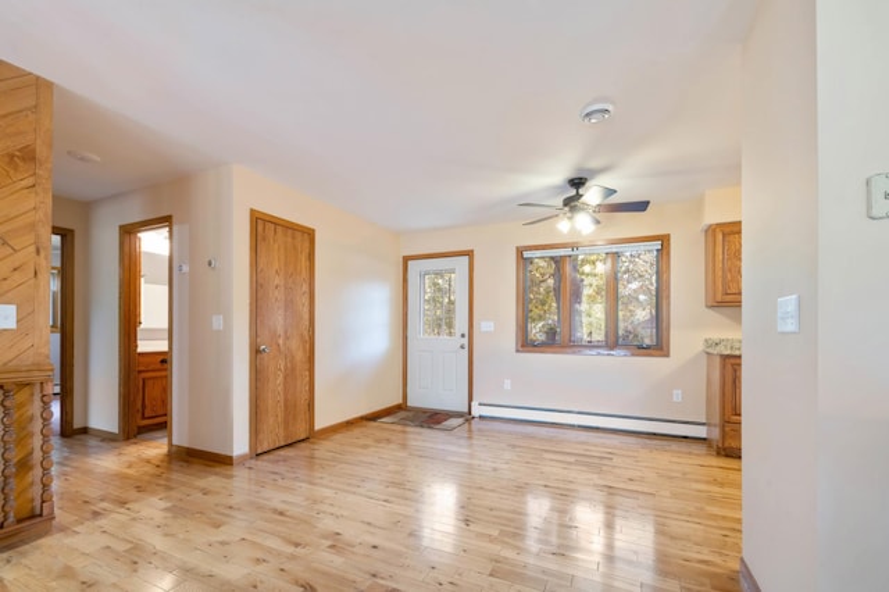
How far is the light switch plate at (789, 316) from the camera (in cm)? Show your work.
Edge pixels: (788, 295), (788, 333)
Actual size ≈ 12.4 cm
Apparent size = 333 − 295 = 38 px
Focal length ≈ 410 px
Depth = focal length × actual size / apparent size = 410 × 12.4 / 38 = 133.8 cm
